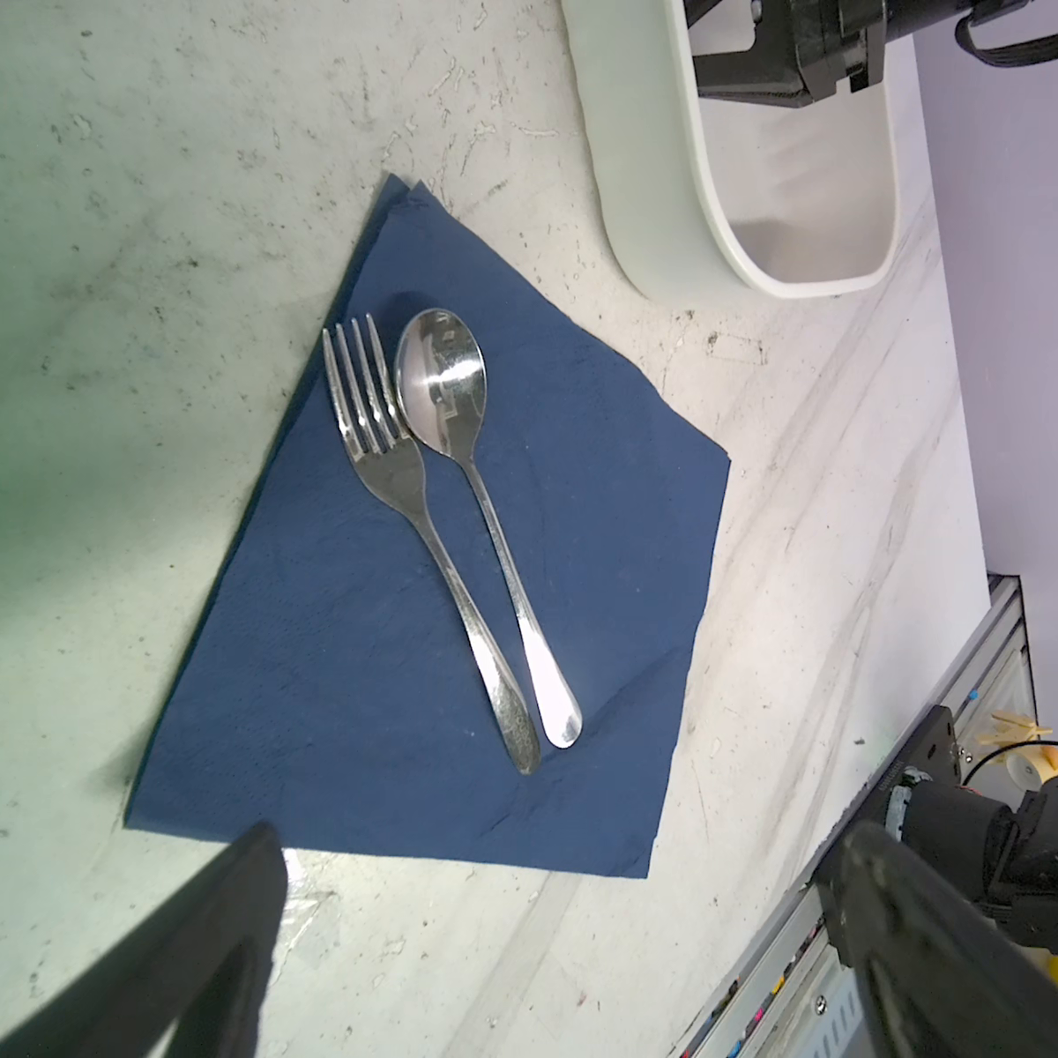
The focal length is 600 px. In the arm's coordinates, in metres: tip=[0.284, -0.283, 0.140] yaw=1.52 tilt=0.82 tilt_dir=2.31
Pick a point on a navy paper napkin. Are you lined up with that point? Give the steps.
Navy paper napkin: at (325, 729)
Going straight down, the gripper lands at: (336, 718)
Error right in the image ≈ -0.003 m
Error up in the image ≈ -0.003 m
Image right, in the arm's axes = (cos(yaw), sin(yaw)) = (cos(1.52), sin(1.52)) = (0.051, 0.999)
Image up, in the arm's axes = (-sin(yaw), cos(yaw)) = (-0.999, 0.051)
Move = error right × image right + error up × image up = -0.003 × (0.051, 0.999) + (-0.003) × (-0.999, 0.051) = (0.003, -0.003) m
Goal = tip + move = (0.284, -0.283) + (0.003, -0.003) = (0.287, -0.286) m
Distance to move = √(0.003² + (-0.003)²) = 0.004 m
Lined up (within 0.02 m)? 0.004 < 0.02, so yes
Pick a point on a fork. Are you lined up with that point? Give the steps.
Fork: at (384, 453)
Going straight down, the gripper lands at: (336, 718)
Error right in the image ≈ 0.012 m
Error up in the image ≈ 0.080 m
Image right, in the arm's axes = (cos(yaw), sin(yaw)) = (cos(1.52), sin(1.52)) = (0.051, 0.999)
Image up, in the arm's axes = (-sin(yaw), cos(yaw)) = (-0.999, 0.051)
Move = error right × image right + error up × image up = 0.012 × (0.051, 0.999) + 0.080 × (-0.999, 0.051) = (-0.079, 0.016) m
Goal = tip + move = (0.284, -0.283) + (-0.079, 0.016) = (0.205, -0.267) m
Distance to move = √((-0.079)² + 0.016²) = 0.081 m
Lined up (within 0.02 m)? 0.081 ≥ 0.02, so no
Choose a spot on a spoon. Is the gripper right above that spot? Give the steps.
Spoon: at (443, 372)
Going straight down, the gripper lands at: (336, 718)
Error right in the image ≈ 0.027 m
Error up in the image ≈ 0.105 m
Image right, in the arm's axes = (cos(yaw), sin(yaw)) = (cos(1.52), sin(1.52)) = (0.051, 0.999)
Image up, in the arm's axes = (-sin(yaw), cos(yaw)) = (-0.999, 0.051)
Move = error right × image right + error up × image up = 0.027 × (0.051, 0.999) + 0.105 × (-0.999, 0.051) = (-0.104, 0.032) m
Goal = tip + move = (0.284, -0.283) + (-0.104, 0.032) = (0.180, -0.251) m
Distance to move = √((-0.104)² + 0.032²) = 0.109 m
Lined up (within 0.02 m)? 0.109 ≥ 0.02, so no
